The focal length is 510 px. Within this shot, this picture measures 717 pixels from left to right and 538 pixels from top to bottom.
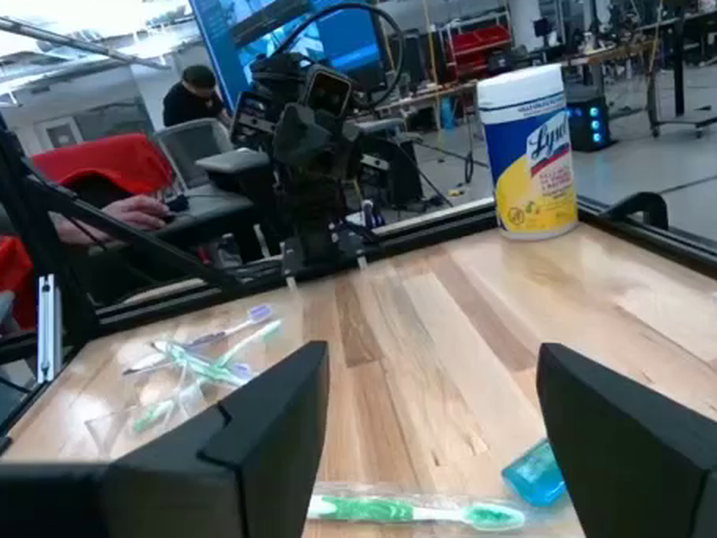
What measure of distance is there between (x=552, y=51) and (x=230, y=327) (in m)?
5.636

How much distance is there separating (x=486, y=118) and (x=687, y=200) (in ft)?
10.139

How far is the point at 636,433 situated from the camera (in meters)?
0.068

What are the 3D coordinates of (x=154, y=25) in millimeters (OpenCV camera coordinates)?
(-1769, -2118, 4559)

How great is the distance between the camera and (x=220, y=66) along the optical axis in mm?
1543

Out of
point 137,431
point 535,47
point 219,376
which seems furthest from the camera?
point 535,47

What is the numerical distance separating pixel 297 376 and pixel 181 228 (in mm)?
1110

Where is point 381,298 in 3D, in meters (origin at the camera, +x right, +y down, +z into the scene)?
(0.029, 0.036, 0.634)

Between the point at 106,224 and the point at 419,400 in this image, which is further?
the point at 106,224

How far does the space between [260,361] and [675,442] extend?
520 millimetres

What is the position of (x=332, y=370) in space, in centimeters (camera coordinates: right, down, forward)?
(-2.4, 9.8, 49.6)

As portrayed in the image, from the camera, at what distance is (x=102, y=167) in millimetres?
1684

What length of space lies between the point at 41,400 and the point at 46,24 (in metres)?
4.773

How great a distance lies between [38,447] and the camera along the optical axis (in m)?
0.504

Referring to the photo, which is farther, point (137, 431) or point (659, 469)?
point (137, 431)

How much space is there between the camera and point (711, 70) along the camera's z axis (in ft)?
16.152

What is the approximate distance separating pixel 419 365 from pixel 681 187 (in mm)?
3556

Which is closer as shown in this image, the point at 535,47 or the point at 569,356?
the point at 569,356

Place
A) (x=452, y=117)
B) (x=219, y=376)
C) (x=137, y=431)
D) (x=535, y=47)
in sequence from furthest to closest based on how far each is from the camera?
(x=452, y=117) > (x=535, y=47) > (x=219, y=376) > (x=137, y=431)

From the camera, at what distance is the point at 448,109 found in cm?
620.7

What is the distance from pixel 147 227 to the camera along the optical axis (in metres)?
1.118

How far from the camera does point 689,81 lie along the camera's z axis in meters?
5.084

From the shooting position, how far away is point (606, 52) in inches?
191.64
